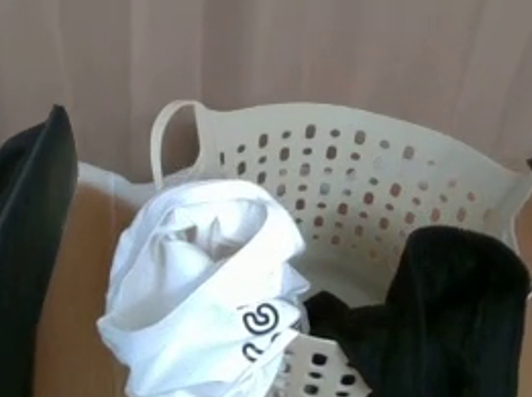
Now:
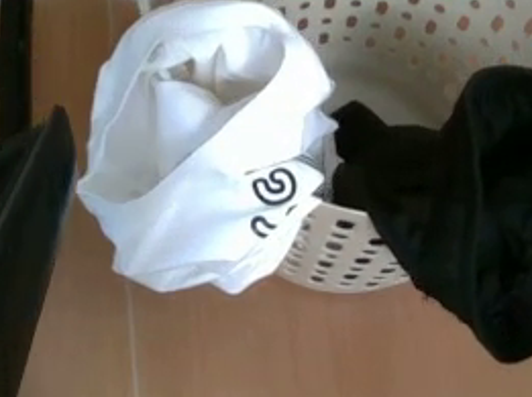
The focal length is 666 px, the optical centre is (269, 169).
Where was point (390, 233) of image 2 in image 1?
[356, 357]
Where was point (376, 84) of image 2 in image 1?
[342, 278]
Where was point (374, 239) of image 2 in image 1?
[345, 375]
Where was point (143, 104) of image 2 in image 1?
[154, 259]
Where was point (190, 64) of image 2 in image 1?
[193, 229]
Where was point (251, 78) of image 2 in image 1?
[240, 240]
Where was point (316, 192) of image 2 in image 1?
[295, 325]
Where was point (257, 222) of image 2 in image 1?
[248, 348]
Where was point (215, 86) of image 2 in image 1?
[211, 250]
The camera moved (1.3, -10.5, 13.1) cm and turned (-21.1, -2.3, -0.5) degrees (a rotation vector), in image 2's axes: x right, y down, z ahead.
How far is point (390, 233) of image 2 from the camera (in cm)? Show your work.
Same point in image 1: (356, 357)
Lens distortion: small
Without the rotation = (356, 357) rotated by (21.1, 2.3, 0.5) degrees = (380, 108)
Disparity in y = 108 − 233 = -125 px
Pixels from centre = 108 − 169 = -61 px
Depth = (focal length × move down − pixels from centre × move ahead) ÷ disparity = (666 × (-10.5) − (-61) × 13.1) ÷ (-125) = (-6993 − (-799.1)) ÷ (-125) = -6193.9 ÷ (-125) = 49.6 cm
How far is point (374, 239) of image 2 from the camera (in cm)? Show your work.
Same point in image 1: (345, 375)
Lens distortion: small
Without the rotation = (345, 375) rotated by (21.1, 2.3, 0.5) degrees = (368, 125)
Disparity in y = 125 − 239 = -114 px
Pixels from centre = 125 − 169 = -44 px
Depth = (focal length × move down − pixels from centre × move ahead) ÷ disparity = (666 × (-10.5) − (-44) × 13.1) ÷ (-114) = (-6993 − (-576.4)) ÷ (-114) = -6416.6 ÷ (-114) = 56.3 cm
